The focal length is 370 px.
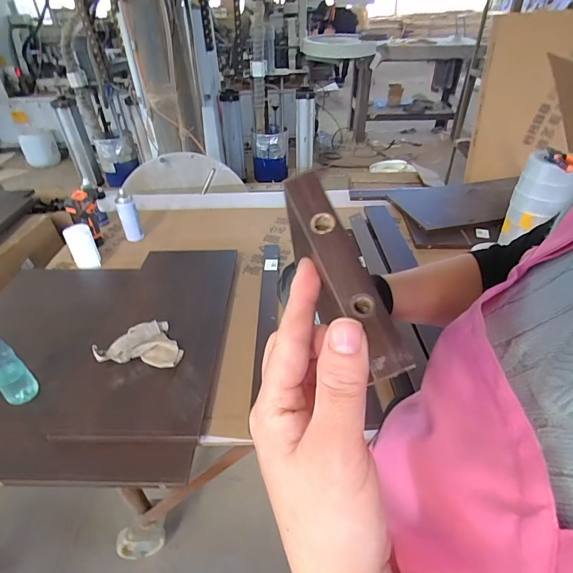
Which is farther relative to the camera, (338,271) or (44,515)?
(44,515)

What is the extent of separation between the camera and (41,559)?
120.8 centimetres

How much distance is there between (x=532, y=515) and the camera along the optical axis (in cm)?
15.4

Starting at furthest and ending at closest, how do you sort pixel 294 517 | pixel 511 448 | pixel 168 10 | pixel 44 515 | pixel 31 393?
1. pixel 168 10
2. pixel 44 515
3. pixel 31 393
4. pixel 511 448
5. pixel 294 517

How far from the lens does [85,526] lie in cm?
128.2

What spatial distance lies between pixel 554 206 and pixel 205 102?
2.311m

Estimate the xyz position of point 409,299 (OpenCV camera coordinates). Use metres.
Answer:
(0.134, 0.014, 0.407)

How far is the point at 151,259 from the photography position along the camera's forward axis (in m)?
1.268

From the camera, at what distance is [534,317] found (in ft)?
0.746

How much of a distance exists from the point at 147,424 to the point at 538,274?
735 millimetres

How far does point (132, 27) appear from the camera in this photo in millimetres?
1753

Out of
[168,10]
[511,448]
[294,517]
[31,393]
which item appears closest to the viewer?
[294,517]

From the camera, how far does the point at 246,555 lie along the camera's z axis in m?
1.122

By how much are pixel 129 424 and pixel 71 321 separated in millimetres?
379

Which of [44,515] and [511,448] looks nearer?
[511,448]

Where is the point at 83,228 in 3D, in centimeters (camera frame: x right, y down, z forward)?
(-67.7, -19.4, 123.8)

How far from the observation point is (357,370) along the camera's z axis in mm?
155

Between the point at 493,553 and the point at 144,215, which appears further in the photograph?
the point at 144,215

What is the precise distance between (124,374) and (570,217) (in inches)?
34.00

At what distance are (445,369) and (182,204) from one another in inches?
65.92

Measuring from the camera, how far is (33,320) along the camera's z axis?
975mm

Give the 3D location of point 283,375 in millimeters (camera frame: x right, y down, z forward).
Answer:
(-1, 42, 176)

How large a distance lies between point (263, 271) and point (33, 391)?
2.261ft
